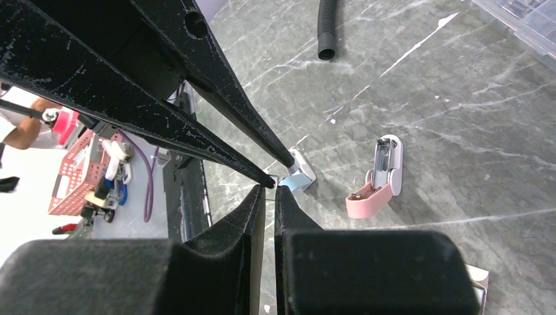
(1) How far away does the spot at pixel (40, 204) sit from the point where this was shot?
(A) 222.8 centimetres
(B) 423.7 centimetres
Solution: (A)
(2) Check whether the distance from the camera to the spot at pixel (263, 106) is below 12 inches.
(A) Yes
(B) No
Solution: (B)
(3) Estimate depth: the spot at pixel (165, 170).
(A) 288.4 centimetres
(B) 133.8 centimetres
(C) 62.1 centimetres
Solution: (C)
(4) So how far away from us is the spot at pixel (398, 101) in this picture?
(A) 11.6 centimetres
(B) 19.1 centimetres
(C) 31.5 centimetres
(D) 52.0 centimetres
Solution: (C)
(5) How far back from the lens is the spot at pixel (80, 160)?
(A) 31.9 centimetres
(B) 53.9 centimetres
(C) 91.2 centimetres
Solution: (C)
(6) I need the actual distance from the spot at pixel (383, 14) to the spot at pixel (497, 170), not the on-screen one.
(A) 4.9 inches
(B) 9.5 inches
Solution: (B)
